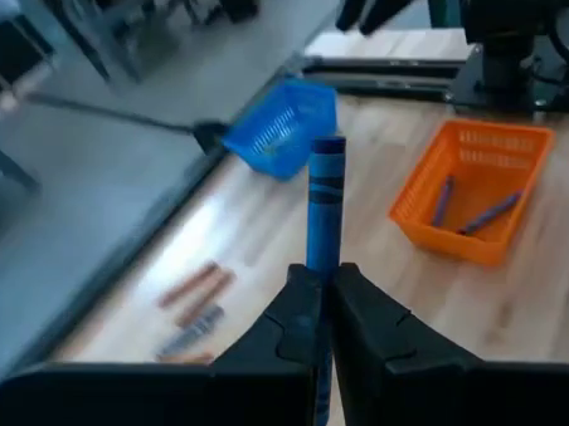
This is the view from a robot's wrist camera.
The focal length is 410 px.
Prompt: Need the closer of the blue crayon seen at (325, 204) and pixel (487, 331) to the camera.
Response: blue crayon seen at (325, 204)

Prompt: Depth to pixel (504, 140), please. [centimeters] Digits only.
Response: 43.1

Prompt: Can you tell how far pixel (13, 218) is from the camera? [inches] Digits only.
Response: 108.8

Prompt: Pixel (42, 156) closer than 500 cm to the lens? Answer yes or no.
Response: Yes.

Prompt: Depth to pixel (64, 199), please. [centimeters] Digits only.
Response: 267.0

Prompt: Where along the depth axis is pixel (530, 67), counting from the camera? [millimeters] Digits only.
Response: 485

